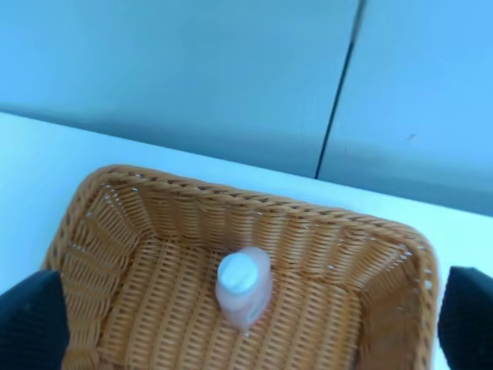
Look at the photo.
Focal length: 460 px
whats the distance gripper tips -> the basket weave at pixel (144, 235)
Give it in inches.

About 13.5 in.

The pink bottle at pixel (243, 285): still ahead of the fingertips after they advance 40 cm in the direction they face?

Nope.

